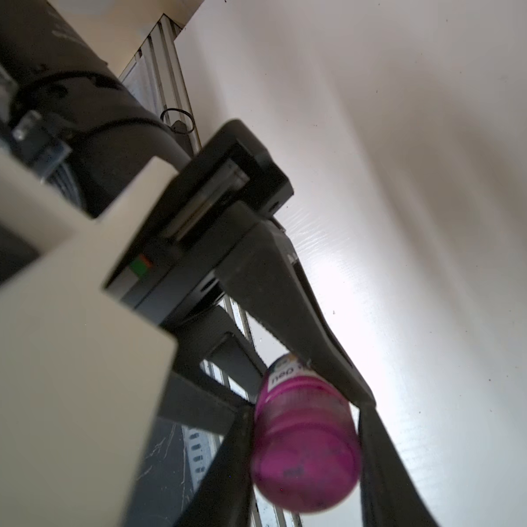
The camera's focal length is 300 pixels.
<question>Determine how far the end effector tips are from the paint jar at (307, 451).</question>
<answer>1.2cm.</answer>
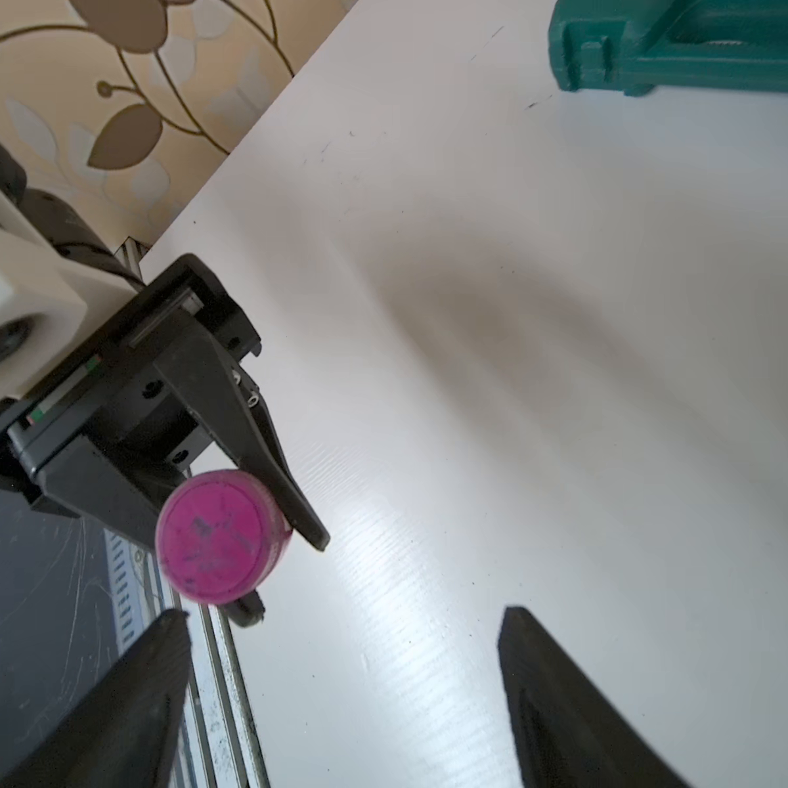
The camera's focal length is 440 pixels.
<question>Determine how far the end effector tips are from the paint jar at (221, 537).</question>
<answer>5.8cm.</answer>
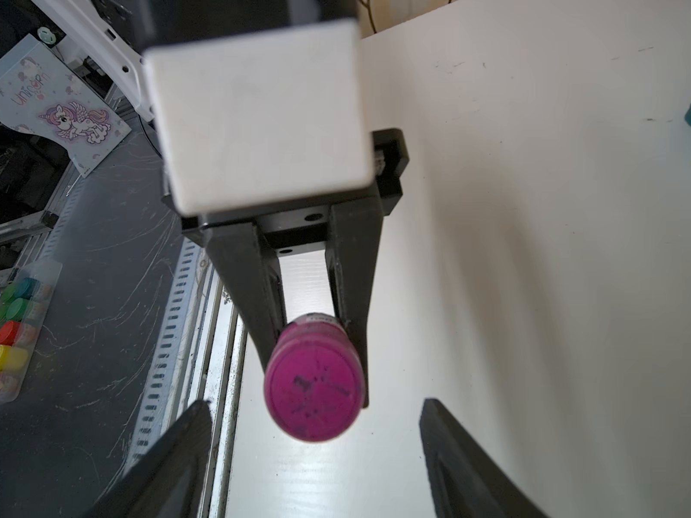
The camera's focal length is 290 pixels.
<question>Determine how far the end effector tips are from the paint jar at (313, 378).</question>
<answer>1.2cm.</answer>
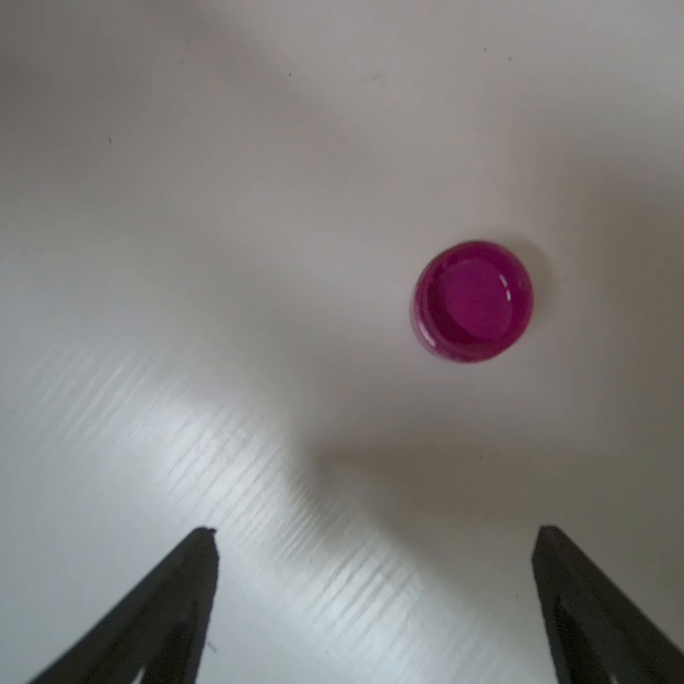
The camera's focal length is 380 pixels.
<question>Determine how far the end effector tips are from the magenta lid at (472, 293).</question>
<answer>7.7cm.</answer>
